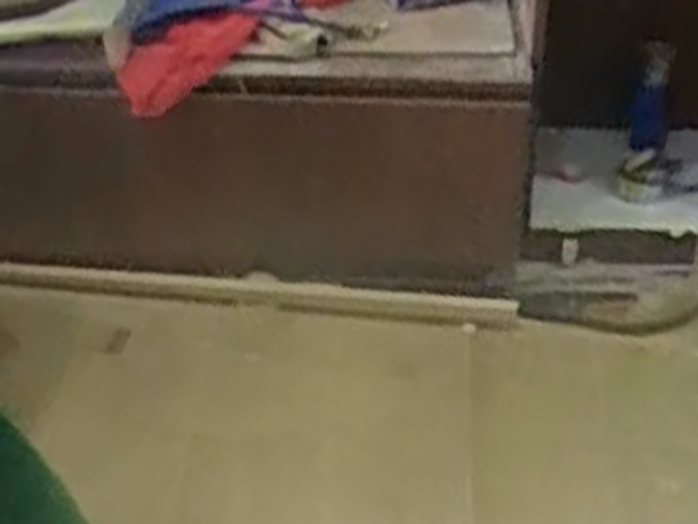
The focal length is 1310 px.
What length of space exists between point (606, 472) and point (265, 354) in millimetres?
486

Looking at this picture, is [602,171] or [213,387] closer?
[213,387]

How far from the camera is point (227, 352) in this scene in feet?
5.949

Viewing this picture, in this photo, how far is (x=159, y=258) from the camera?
1.828 metres

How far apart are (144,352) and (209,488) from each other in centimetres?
25.0

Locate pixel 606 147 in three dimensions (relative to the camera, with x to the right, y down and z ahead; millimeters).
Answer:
(390, -173, 1970)

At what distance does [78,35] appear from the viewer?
1846mm

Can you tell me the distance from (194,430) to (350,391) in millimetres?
215

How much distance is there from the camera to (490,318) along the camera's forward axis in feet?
6.069

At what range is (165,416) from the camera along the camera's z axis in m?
1.755

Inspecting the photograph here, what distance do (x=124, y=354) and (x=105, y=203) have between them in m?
0.213

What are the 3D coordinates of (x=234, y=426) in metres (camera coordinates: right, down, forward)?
(-0.150, 0.216, 1.737)

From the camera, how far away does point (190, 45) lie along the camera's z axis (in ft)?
5.931

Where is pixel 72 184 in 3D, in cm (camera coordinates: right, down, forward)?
(-38.8, -10.9, 186.7)

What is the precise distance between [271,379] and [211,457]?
13.6 cm

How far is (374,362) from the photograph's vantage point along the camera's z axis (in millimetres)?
1818

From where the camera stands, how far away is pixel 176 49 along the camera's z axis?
5.958ft

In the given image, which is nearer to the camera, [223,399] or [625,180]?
[223,399]

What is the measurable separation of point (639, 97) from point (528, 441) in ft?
1.991

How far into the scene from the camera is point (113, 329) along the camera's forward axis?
6.302ft

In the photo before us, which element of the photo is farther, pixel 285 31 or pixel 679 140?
pixel 679 140
